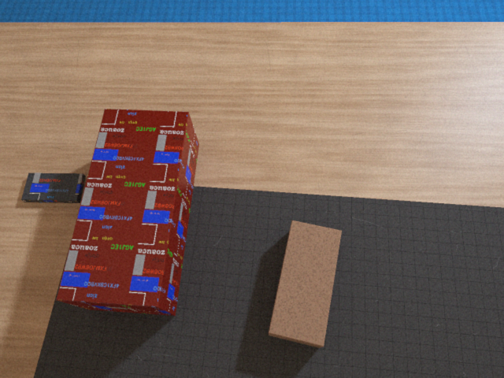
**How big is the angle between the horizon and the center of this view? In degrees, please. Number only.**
67

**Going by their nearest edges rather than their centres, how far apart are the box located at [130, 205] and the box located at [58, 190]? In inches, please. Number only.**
2

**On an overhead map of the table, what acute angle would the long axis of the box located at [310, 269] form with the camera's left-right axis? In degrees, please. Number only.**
77

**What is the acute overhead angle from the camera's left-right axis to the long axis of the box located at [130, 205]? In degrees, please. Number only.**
86

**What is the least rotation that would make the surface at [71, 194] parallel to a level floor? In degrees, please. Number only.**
0

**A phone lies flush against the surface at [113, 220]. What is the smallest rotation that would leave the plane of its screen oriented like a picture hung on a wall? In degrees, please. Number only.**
90

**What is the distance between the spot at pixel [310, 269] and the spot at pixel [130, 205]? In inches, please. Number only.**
9

